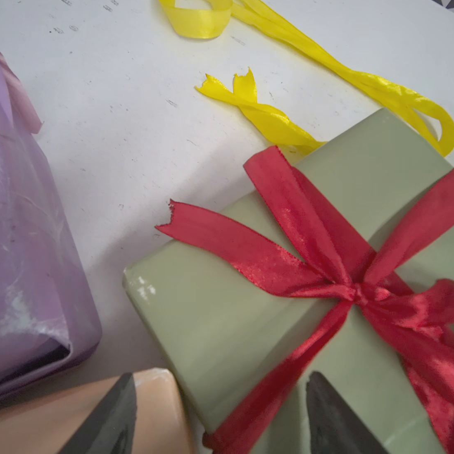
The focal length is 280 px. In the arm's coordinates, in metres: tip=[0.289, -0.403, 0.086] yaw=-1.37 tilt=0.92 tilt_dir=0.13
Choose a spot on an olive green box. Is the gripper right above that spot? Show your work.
Olive green box: at (216, 314)
Where the gripper would land: (201, 374)
Gap right in the image ≈ 0.006 m
Gap up in the image ≈ 0.020 m
Image right, in the arm's axes = (cos(yaw), sin(yaw)) = (cos(-1.37), sin(-1.37)) = (0.199, -0.980)
Image up, in the arm's axes = (-sin(yaw), cos(yaw)) = (0.980, 0.199)
Move = gap right × image right + gap up × image up = 0.006 × (0.199, -0.980) + 0.020 × (0.980, 0.199) = (0.021, -0.002) m
Goal = tip + move = (0.289, -0.403) + (0.021, -0.002) = (0.310, -0.405) m
Length of the move = √(0.021² + (-0.002)²) = 0.021 m
Lined up (within 0.02 m)? 0.021 ≥ 0.02, so no
